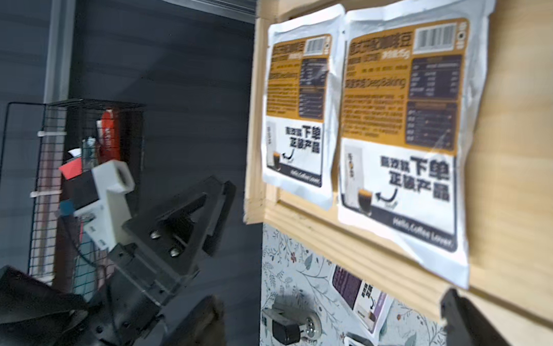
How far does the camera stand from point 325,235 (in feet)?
0.770

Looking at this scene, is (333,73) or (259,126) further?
(259,126)

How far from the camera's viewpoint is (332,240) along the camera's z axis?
228 millimetres

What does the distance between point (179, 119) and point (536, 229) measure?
68.6cm

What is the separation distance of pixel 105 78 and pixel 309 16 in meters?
0.543

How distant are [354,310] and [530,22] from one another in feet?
1.509

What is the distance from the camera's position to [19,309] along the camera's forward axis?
1.090 feet

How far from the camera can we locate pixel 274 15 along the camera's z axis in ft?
0.942

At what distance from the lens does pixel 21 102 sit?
0.588 meters

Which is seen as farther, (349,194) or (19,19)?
(19,19)

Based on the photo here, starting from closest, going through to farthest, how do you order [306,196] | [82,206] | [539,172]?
[539,172] → [306,196] → [82,206]

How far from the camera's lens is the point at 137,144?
1.862ft

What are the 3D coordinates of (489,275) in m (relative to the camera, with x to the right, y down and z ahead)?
(0.090, 0.041, 0.140)

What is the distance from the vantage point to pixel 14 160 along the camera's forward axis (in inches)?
24.39

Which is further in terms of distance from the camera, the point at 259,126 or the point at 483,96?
the point at 259,126

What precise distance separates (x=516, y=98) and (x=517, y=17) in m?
0.032

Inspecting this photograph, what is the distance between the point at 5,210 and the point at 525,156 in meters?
0.708

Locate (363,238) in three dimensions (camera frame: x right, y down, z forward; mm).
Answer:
(53, 35, 207)

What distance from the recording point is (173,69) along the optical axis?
0.720 m

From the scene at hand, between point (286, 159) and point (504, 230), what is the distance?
6.10 inches

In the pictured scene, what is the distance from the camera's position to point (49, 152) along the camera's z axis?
2.043 ft

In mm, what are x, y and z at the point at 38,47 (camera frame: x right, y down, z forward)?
(-377, -195, 616)

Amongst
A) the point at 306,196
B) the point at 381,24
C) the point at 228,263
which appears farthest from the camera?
the point at 228,263
